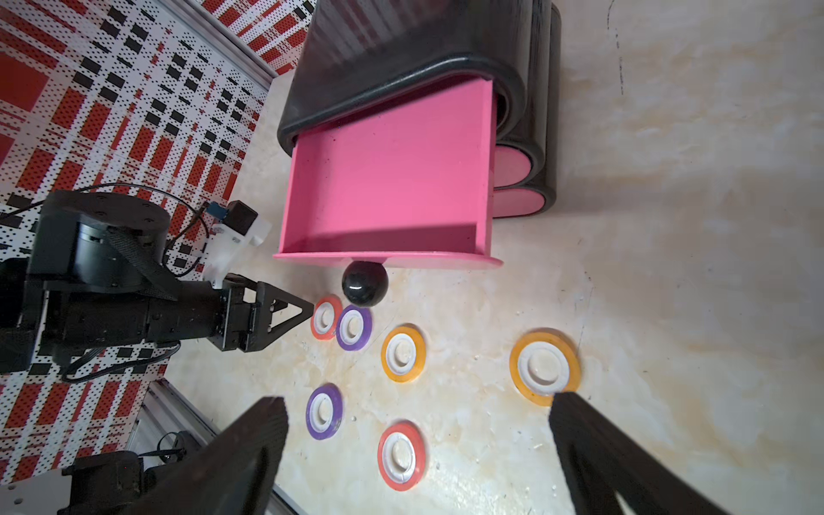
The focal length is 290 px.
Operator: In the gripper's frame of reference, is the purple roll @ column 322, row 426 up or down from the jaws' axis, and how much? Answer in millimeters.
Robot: Go 247 mm down.
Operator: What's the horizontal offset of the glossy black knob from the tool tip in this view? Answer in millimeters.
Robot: About 33 mm to the left, I think.
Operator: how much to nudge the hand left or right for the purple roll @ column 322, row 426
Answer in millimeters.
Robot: About 115 mm to the left.
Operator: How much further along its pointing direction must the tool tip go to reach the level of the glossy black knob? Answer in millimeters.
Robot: 96 mm.
